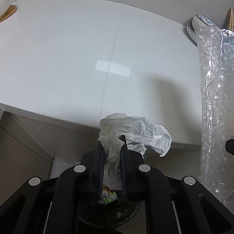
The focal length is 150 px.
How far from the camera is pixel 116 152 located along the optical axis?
10.7 centimetres

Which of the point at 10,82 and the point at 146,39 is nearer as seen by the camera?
the point at 10,82

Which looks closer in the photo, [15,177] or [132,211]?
[15,177]

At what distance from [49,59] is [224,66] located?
1.067 feet

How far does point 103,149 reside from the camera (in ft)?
0.349

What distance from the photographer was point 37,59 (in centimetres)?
27.1

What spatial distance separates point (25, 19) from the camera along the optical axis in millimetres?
325

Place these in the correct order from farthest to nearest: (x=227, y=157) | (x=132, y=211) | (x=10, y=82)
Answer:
(x=132, y=211) → (x=10, y=82) → (x=227, y=157)

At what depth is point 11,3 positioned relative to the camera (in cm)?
36.7

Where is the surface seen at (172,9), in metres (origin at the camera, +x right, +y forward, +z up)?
(0.239, 0.462, 0.446)

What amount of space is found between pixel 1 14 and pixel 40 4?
16.5 centimetres

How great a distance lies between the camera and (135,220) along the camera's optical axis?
0.874 metres

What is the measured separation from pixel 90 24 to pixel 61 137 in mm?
338

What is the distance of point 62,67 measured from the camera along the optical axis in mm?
276

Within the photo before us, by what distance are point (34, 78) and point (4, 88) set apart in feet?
0.232

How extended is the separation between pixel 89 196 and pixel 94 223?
0.502 m

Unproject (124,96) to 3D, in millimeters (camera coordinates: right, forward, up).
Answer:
(15, 279, 39)

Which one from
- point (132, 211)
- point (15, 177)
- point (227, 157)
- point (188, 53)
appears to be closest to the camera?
point (227, 157)

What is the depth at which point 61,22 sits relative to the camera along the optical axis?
1.124 feet

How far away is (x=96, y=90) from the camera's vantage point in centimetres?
27.1

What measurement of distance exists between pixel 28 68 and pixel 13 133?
0.186 metres

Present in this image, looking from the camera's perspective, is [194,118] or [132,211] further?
[132,211]

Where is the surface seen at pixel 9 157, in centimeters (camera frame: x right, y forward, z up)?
(-29.1, 30.8, -11.7)
